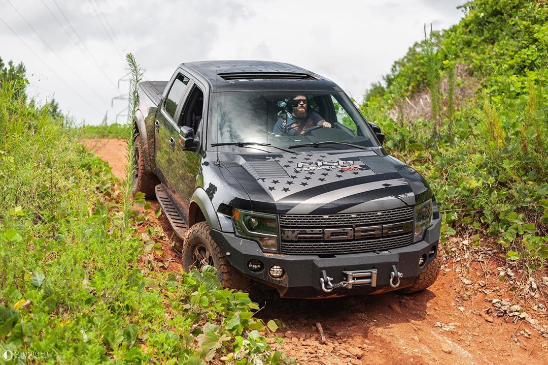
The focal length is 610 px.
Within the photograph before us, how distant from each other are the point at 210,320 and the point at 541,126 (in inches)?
174

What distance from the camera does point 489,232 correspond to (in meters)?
6.68

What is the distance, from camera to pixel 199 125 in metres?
5.93

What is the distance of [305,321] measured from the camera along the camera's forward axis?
5.35 m

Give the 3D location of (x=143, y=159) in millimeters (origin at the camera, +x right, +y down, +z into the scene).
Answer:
(-1689, -298, 7910)

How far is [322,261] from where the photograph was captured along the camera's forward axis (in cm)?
473

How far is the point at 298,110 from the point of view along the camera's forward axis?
6105 millimetres

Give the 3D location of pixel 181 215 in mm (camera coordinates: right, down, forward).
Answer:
(-976, 345, 6449)

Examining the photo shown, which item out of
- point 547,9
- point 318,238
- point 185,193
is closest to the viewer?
point 318,238

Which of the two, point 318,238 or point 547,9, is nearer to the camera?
point 318,238

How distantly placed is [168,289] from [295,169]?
4.72 feet

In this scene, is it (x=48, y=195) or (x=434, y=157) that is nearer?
(x=48, y=195)

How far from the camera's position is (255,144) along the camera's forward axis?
5.68 metres

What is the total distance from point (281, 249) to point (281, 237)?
0.10 metres

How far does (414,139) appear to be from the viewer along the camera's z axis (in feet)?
28.2

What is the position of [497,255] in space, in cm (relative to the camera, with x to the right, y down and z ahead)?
(240, 78, 657)

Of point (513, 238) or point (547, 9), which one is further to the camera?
point (547, 9)

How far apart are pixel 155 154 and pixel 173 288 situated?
3.14 m

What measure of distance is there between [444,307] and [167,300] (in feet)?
9.04

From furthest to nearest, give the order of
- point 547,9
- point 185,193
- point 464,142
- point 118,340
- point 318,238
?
point 547,9
point 464,142
point 185,193
point 318,238
point 118,340

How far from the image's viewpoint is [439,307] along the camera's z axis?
597 cm

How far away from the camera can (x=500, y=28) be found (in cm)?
1233

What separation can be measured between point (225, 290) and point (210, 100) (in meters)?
2.04
